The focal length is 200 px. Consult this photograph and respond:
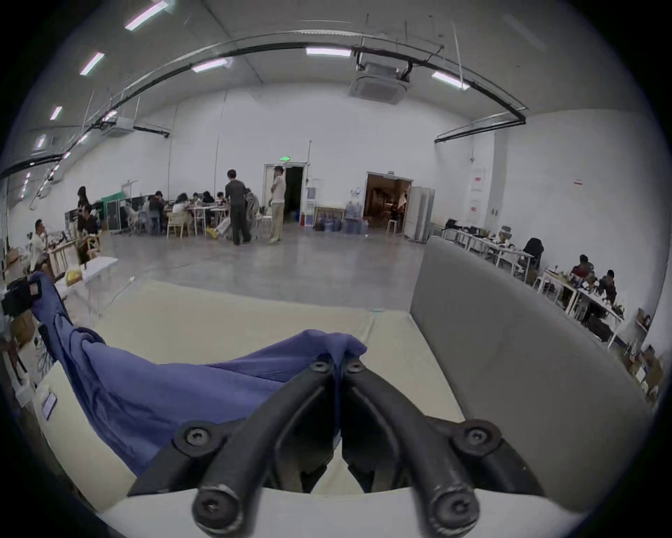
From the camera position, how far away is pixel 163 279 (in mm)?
2186

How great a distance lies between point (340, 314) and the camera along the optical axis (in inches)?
45.32

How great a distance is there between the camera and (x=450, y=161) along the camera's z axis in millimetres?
5940

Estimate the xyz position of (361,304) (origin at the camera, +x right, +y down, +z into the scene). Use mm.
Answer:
(307, 421, 2319)

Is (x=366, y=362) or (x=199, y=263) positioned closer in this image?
(x=366, y=362)

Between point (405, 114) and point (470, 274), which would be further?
point (405, 114)

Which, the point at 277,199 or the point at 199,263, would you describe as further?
the point at 277,199

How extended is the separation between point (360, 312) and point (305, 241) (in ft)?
12.492

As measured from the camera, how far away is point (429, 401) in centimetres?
60.1

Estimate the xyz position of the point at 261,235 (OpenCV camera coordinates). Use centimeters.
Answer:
(-198.3, -89.9, 501.0)

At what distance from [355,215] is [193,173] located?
6.406 m

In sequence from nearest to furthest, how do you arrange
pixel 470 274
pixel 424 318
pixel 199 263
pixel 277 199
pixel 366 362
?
pixel 470 274 → pixel 366 362 → pixel 424 318 → pixel 199 263 → pixel 277 199

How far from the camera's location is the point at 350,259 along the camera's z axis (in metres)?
3.877

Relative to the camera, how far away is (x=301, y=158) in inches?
233.45

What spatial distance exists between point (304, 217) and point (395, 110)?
5.075 meters

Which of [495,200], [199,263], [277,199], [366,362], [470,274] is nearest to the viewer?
[470,274]

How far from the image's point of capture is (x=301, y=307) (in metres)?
1.179

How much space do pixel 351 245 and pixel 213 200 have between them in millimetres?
4815

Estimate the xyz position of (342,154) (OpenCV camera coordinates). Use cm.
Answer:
(22.1, -381.6, 592.4)

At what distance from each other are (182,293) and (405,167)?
7.112 metres

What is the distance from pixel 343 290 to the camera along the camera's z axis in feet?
8.585

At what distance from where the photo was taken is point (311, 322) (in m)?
1.048

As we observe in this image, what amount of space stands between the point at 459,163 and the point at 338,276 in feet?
22.514
